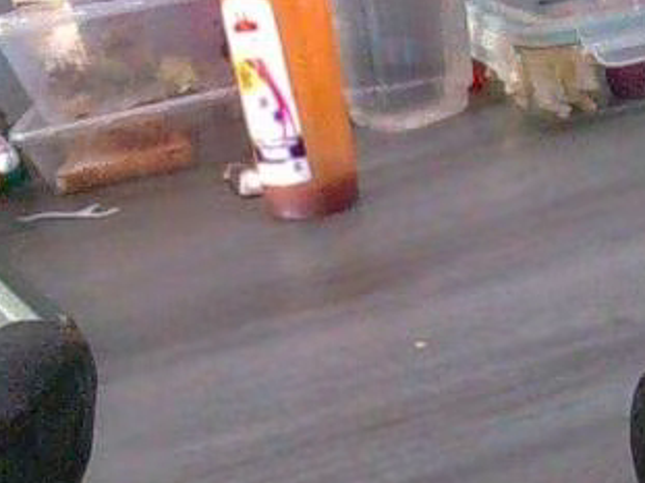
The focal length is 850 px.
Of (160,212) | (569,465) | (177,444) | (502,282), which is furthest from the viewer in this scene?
(160,212)

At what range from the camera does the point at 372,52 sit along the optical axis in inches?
21.27

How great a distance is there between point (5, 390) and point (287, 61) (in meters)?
0.34

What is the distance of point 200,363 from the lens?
31.4cm

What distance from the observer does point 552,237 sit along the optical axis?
1.196 feet

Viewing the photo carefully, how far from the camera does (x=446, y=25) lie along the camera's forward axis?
1.803ft

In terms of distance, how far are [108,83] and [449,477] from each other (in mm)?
381

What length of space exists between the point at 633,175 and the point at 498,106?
0.16 meters

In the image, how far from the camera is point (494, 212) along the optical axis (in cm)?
40.2

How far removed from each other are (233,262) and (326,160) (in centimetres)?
7.0

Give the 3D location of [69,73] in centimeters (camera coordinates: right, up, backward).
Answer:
(-15.5, 10.2, -52.5)

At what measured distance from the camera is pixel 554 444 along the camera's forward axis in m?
0.24

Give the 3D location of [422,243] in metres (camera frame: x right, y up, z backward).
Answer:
(0.045, -0.001, -0.383)

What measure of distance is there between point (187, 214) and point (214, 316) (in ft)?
0.43

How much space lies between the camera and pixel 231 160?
21.16 inches

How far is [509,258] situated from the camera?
353mm

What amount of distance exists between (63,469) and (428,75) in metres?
0.49

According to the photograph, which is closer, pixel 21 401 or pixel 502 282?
pixel 21 401

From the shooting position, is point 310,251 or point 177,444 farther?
point 310,251

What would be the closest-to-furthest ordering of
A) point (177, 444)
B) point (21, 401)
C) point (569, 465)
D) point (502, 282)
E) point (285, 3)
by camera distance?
point (21, 401), point (569, 465), point (177, 444), point (502, 282), point (285, 3)

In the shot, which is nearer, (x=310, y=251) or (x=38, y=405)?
(x=38, y=405)

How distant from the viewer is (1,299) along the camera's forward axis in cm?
35.3

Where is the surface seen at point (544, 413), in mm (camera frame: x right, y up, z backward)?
(67, -52, -251)
